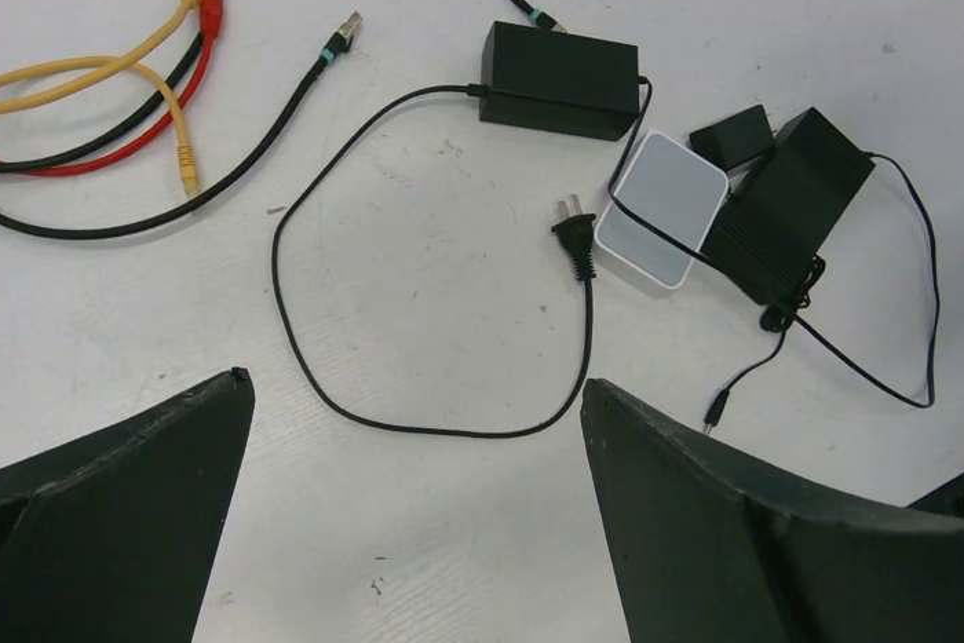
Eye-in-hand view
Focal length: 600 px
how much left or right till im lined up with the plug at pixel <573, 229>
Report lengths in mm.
94 right
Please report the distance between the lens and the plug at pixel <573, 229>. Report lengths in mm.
392
